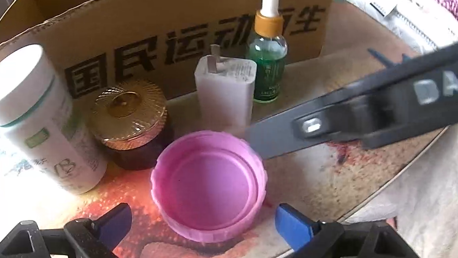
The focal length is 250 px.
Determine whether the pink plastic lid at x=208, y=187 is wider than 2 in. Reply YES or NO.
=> YES.
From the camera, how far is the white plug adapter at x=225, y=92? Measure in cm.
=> 18.4
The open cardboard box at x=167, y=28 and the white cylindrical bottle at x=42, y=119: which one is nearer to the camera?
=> white cylindrical bottle
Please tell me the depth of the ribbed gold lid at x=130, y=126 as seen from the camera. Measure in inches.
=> 6.5
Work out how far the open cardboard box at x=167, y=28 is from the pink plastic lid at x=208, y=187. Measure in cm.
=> 11.7
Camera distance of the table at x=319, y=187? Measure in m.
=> 0.174
